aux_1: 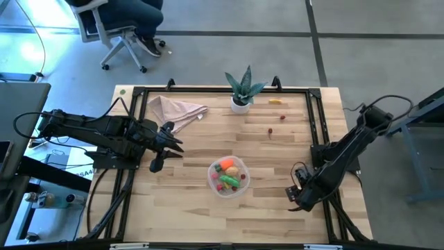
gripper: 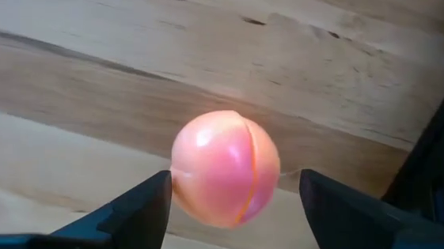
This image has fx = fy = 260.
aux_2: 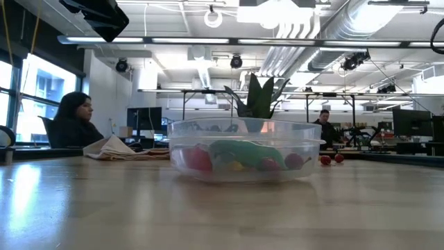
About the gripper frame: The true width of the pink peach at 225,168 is 5 cm.
